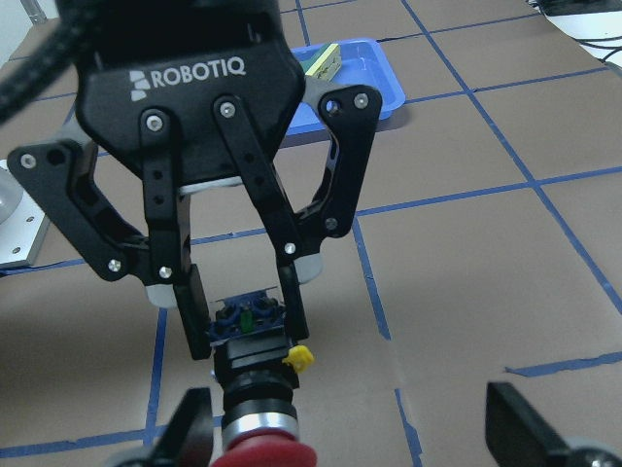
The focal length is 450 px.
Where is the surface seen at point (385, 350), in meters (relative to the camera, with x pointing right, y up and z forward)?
(0.072, -0.117, 0.453)

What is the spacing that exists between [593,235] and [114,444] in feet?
1.813

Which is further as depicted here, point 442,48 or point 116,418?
point 442,48

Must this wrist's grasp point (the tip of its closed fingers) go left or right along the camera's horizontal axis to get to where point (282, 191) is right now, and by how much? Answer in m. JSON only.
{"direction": "left", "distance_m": 0.024}

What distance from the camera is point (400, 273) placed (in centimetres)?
51.6

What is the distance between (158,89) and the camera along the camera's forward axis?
0.158m

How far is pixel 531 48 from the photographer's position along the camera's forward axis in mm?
824

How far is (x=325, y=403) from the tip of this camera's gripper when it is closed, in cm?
28.3

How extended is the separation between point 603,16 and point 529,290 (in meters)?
0.711

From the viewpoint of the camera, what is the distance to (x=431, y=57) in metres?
0.844

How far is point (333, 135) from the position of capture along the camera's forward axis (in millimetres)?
181

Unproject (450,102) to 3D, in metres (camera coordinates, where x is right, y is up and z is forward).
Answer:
(0.224, 0.213, 0.737)

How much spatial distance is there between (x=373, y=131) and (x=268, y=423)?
0.394 feet

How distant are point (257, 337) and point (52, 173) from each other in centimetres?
10.3

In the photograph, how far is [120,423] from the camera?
435mm

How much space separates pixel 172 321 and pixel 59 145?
1.230 feet

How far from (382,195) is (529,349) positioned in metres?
0.264

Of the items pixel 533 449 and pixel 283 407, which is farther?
pixel 283 407

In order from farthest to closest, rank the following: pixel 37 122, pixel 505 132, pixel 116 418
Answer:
pixel 37 122 > pixel 505 132 > pixel 116 418

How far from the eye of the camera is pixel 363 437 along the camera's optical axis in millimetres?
399

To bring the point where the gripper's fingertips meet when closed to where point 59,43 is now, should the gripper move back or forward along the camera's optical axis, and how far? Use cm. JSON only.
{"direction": "back", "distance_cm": 2.1}

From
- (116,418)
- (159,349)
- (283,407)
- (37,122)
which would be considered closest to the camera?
(283,407)

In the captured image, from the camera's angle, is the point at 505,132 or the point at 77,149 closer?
the point at 77,149

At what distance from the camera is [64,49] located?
0.460 ft

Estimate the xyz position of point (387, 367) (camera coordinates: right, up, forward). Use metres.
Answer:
(0.072, -0.130, 0.441)

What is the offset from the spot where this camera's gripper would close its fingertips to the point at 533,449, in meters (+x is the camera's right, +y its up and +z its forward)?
(0.044, 0.003, -0.046)

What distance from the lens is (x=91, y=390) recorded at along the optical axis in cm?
46.3
